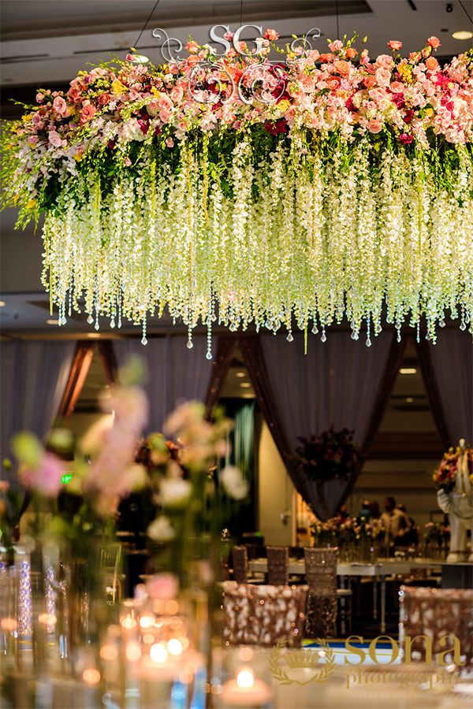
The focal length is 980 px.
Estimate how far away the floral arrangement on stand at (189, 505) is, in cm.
213.1
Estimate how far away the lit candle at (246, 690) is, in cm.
255.1
